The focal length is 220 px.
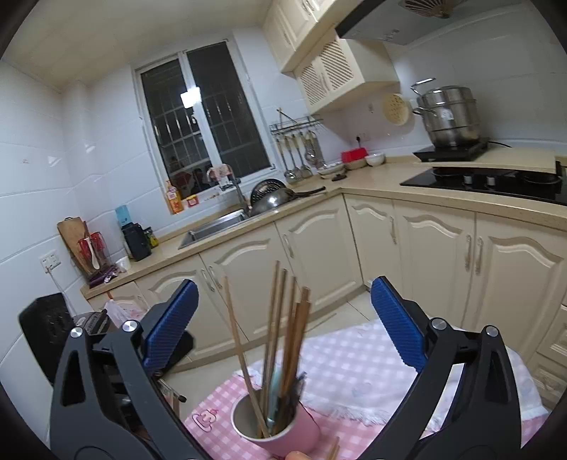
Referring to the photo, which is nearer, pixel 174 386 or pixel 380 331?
pixel 380 331

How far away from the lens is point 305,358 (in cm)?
34.3

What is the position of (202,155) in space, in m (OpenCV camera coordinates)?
(-0.652, -0.495, 1.589)

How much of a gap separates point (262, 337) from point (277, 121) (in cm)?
158.3

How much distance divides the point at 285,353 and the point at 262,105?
1.733 metres

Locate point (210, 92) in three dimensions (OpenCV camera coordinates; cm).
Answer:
(-61.6, -103.0, 150.9)

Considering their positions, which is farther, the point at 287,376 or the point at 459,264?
the point at 459,264

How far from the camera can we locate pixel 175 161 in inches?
60.08

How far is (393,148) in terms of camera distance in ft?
4.574

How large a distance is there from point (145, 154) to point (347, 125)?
1690mm

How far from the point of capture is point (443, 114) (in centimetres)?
61.5

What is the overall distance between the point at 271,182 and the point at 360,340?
1226 millimetres

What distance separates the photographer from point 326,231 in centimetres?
125.0

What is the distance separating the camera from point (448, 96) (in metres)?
0.569

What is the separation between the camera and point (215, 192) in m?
1.627

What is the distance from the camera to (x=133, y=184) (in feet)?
4.396

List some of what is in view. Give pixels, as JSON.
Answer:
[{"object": "cup", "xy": [280, 425]}]

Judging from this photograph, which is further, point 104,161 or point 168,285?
point 104,161
